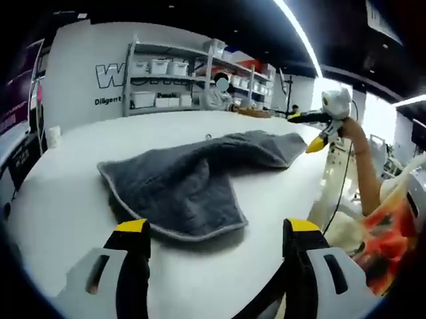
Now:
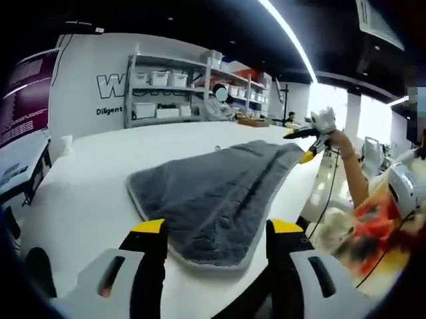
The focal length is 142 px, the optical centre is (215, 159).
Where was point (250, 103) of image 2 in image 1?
[253, 94]
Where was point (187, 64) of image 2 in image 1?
[188, 53]
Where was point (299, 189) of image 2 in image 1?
[301, 190]
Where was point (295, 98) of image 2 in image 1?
[299, 90]
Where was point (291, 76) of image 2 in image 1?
[296, 69]
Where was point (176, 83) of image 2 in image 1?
[176, 71]
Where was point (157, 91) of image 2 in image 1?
[157, 80]
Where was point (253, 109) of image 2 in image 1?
[256, 101]
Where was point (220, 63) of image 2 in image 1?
[222, 52]
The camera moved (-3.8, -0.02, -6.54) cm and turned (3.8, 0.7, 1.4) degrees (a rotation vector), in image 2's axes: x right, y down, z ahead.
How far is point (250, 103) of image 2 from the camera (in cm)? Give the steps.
Match in image 1: (253, 94)
Lens distortion: too large to triangulate
Depth ≈ 421.3 cm
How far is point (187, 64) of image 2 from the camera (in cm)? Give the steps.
Match in image 1: (188, 53)
Lens distortion: too large to triangulate
Depth ≈ 234.7 cm
